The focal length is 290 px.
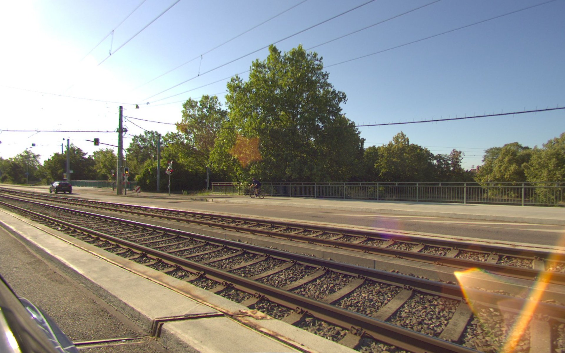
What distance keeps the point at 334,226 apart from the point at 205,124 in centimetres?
4016

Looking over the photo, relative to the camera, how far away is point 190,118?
145ft

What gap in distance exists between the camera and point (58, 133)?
3402cm

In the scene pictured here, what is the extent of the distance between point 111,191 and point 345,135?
1757 inches

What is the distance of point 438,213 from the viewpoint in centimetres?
1363

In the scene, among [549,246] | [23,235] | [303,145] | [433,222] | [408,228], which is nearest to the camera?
[549,246]

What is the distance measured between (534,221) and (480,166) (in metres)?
43.9

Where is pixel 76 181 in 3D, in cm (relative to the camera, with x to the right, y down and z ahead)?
(-5209, 158, 7577)

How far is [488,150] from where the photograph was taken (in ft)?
262

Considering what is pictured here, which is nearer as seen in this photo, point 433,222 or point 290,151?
point 433,222

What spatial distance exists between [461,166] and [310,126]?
235 feet

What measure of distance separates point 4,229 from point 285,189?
764 inches

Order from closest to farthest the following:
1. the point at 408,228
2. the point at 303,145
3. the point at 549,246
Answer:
the point at 549,246, the point at 408,228, the point at 303,145

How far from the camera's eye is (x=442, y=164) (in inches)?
3097

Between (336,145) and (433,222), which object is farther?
(336,145)

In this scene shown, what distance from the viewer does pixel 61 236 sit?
26.0ft

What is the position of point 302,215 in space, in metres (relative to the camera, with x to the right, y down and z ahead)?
(1.29, 2.04, 15.59)

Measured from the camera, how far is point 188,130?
4327 cm

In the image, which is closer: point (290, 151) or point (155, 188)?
point (290, 151)

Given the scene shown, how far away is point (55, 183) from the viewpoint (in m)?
77.3

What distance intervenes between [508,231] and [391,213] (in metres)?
5.68

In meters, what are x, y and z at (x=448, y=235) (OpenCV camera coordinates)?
(5.24, 1.79, 9.01)

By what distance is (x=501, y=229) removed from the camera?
395 inches
